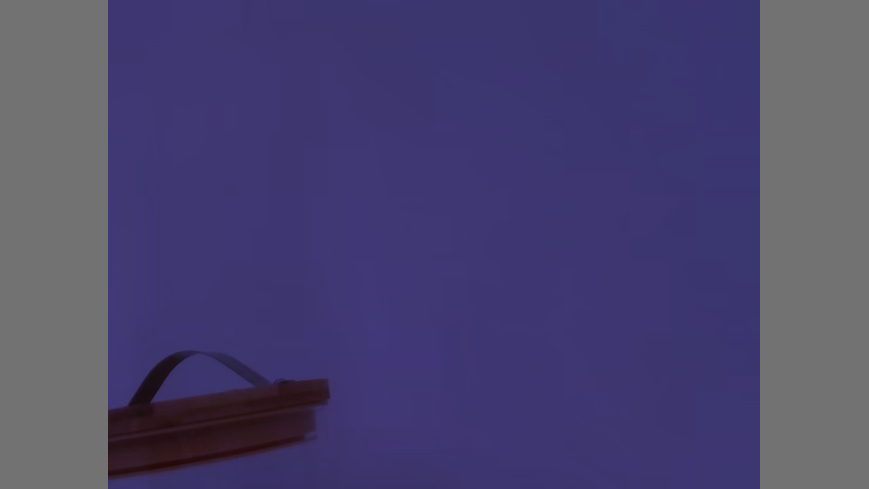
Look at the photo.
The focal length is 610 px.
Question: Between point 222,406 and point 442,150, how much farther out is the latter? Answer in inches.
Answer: About 4.9 inches further away.

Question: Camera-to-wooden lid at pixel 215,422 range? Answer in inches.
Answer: It's about 12.5 inches away.

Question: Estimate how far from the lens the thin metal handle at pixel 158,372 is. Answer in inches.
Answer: It's 16.2 inches away.

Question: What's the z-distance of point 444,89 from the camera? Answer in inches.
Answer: Close to 17.7 inches.

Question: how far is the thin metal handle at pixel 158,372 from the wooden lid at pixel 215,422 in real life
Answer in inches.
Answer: roughly 4.6 inches

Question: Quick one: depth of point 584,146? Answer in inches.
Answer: Maybe 16.9 inches.

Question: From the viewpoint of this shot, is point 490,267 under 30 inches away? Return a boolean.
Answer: true

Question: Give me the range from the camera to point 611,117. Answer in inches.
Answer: Around 16.8 inches.

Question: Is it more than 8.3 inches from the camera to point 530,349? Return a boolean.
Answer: true

